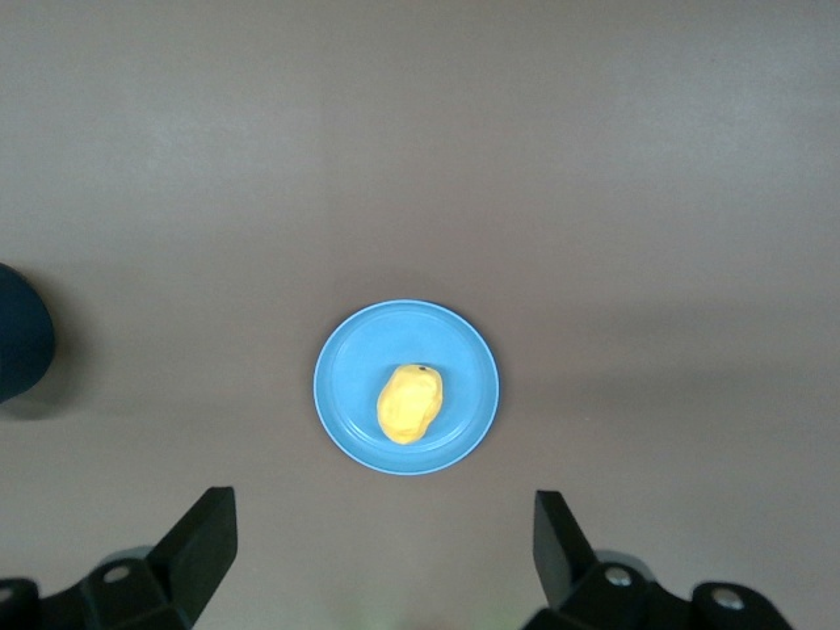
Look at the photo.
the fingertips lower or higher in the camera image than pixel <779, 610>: higher
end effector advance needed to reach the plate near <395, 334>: 38.6 centimetres
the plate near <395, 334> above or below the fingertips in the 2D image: above
